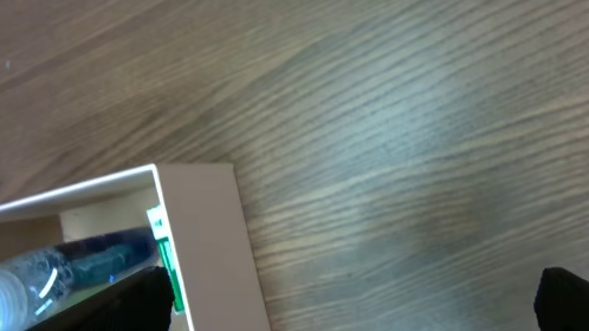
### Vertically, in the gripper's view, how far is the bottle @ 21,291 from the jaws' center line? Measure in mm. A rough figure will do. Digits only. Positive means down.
107

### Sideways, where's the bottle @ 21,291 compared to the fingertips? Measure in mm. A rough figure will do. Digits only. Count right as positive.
-204

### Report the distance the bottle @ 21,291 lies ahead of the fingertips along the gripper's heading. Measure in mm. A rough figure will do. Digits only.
105

